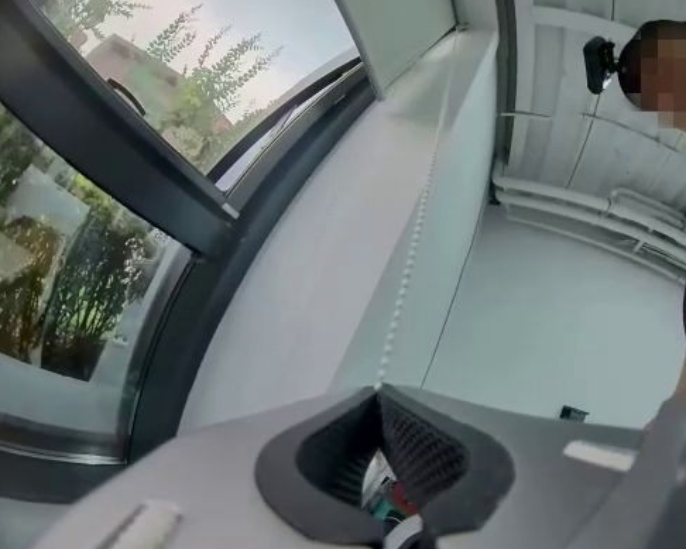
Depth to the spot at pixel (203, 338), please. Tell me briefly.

The depth is 30.8 centimeters.

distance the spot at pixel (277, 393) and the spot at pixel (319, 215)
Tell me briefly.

Looks like 25.0 centimeters.

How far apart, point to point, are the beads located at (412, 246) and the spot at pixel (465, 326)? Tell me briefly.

Estimated: 148.2 centimeters.

